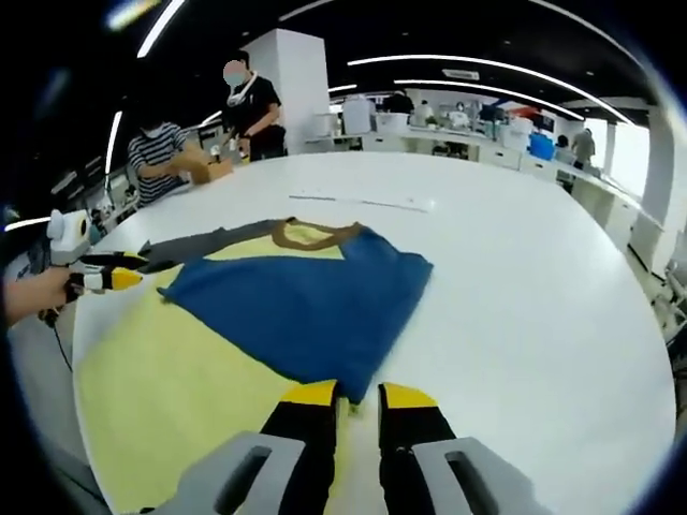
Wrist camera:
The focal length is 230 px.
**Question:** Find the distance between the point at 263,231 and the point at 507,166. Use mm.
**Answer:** around 2149 millimeters

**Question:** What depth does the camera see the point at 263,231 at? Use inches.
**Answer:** around 12.5 inches

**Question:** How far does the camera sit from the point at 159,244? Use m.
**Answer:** around 0.369 meters

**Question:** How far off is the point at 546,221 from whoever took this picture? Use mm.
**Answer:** around 302 millimeters

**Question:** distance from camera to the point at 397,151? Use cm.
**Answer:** around 197.2 centimeters

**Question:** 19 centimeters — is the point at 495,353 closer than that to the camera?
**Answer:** yep

